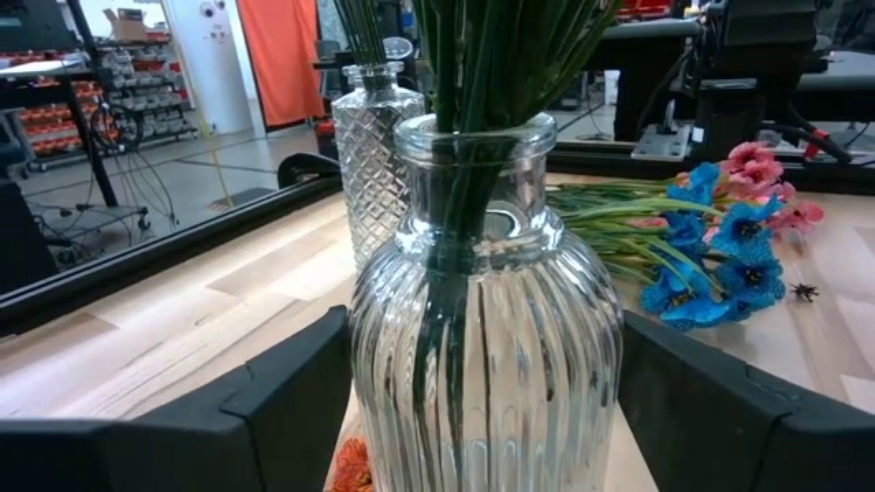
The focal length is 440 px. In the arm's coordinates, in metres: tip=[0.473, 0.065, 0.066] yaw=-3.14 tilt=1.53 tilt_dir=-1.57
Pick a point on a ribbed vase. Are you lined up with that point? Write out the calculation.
Ribbed vase: pixel (487, 340)
Spot straight below the gripper: below the image
Error right in the image: about -0.001 m
Error up in the image: about -0.026 m (as if seen from straight overhead; perspective puts the point's pixel above the landing spot)
Image right, in the arm's axes = (cos(yaw), sin(yaw)) = (cos(-3.14), sin(-3.14)) = (-1.000, -0.002)
Image up, in the arm's axes = (-sin(yaw), cos(yaw)) = (0.002, -1.000)
Move = error right * image right + error up * image up = -0.001 * (-1.000, -0.002) + (-0.026) * (0.002, -1.000) = (0.001, 0.026) m
New position = tip + move = (0.473, 0.065) + (0.001, 0.026) = (0.474, 0.091) m
Distance to move = sqrt(0.001^2 + 0.026^2) = 0.026 m
Lined up (within 0.02 m)? 0.026 >= 0.02, so no
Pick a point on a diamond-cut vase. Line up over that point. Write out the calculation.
Diamond-cut vase: pixel (369, 151)
Spot straight below the gripper: below the image
Error right in the image: about -0.050 m
Error up in the image: about 0.150 m
Image right, in the arm's axes = (cos(yaw), sin(yaw)) = (cos(-3.14), sin(-3.14)) = (-1.000, -0.002)
Image up, in the arm's axes = (-sin(yaw), cos(yaw)) = (0.002, -1.000)
Move = error right * image right + error up * image up = -0.050 * (-1.000, -0.002) + 0.150 * (0.002, -1.000) = (0.050, -0.150) m
New position = tip + move = (0.473, 0.065) + (0.050, -0.150) = (0.523, -0.085) m
Distance to move = sqrt(0.050^2 + (-0.150)^2) = 0.158 m
Lined up already (within 0.02 m)? 0.158 >= 0.02, so no
